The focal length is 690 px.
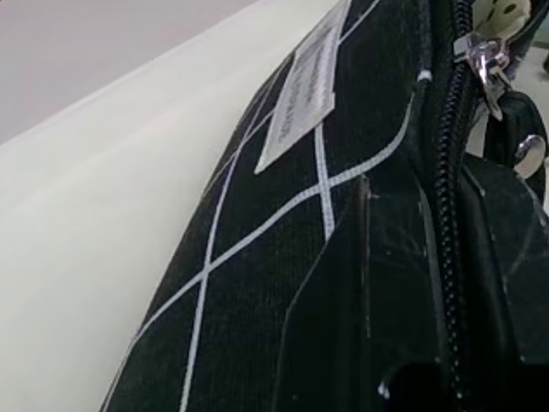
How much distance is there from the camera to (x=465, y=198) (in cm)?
7.9

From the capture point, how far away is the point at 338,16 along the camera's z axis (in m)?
0.176

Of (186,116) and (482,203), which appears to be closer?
(482,203)

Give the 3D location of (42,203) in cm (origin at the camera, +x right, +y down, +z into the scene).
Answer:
(-9.0, -0.2, 28.4)

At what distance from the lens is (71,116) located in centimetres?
34.1

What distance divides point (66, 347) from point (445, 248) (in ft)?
0.535

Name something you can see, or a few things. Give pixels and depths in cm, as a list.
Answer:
- small white label (305, 78): 17.0 cm

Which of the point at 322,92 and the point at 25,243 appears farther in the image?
the point at 25,243

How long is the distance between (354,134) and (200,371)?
53 millimetres

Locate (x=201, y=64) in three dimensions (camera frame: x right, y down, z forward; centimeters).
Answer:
(-3.6, -7.3, 35.1)

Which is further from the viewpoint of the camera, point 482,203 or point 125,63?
point 125,63

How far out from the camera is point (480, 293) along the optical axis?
0.067 meters

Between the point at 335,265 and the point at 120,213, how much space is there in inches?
7.91

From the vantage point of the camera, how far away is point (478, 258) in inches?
2.75

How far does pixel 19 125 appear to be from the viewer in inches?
13.98

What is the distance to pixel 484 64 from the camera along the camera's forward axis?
107mm

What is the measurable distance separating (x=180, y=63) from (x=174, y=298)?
21.5cm

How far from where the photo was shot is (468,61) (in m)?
0.107
